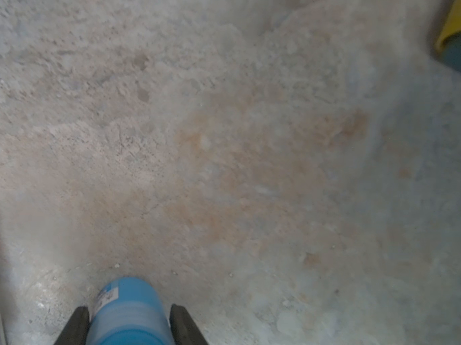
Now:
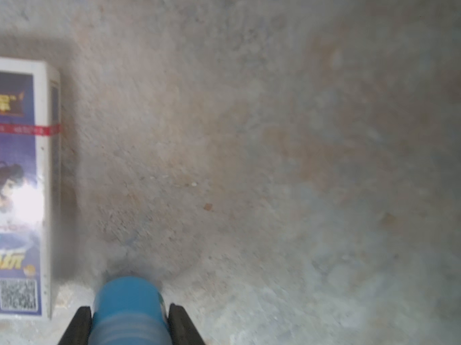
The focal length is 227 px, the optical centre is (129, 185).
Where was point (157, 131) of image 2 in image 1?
[72, 229]
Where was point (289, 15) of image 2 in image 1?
[154, 121]
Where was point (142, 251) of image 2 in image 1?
hidden
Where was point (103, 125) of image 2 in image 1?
[24, 235]
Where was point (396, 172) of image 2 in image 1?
[296, 215]
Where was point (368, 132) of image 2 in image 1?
[256, 188]
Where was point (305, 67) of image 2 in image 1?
[181, 153]
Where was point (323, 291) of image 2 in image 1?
[278, 343]
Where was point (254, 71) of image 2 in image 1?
[140, 165]
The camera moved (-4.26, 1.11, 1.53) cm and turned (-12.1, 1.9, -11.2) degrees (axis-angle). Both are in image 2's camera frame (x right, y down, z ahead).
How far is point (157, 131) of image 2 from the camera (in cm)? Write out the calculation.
Same point in image 1: (72, 229)
Lens distortion: small
Without the rotation = (72, 229) rotated by (12.1, -1.9, 11.2) degrees = (62, 168)
Parallax in x = 62 - 157 = -95 px
Pixels from centre = 62 - 129 = -67 px
Depth = (focal length × move right - pixels from centre × move ahead) / parallax = (227 × (-4.26) - (-67) × 1.53) / (-95) = (-967.02 - (-102.51)) / (-95) = -864.51 / (-95) = 9.1 cm
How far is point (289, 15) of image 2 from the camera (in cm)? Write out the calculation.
Same point in image 1: (154, 121)
Lens distortion: small, but non-square pixels can throw off triangulation
Estimated depth ≈ 8.3 cm
